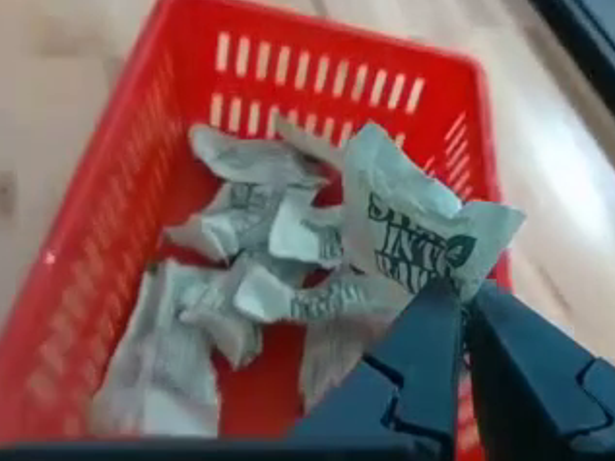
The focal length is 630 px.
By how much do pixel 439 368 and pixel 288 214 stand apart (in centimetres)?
14.6

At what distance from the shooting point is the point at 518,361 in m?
0.07

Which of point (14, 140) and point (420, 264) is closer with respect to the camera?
point (420, 264)

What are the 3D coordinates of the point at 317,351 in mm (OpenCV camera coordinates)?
(4, 36, 193)

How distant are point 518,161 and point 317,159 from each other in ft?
0.34

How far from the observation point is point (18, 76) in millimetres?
256

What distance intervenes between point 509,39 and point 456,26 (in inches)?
1.22

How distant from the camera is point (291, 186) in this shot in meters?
0.22

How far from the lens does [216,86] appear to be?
234 mm

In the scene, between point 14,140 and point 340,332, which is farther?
point 14,140

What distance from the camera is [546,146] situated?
28.5cm

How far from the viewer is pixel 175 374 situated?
178 mm

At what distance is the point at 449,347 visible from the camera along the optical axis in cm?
7.8

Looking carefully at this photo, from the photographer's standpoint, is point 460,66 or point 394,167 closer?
point 394,167

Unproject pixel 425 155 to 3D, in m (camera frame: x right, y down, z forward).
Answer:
(0.046, -0.029, 0.240)

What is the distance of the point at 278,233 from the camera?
0.686 feet

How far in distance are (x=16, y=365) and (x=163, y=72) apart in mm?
107
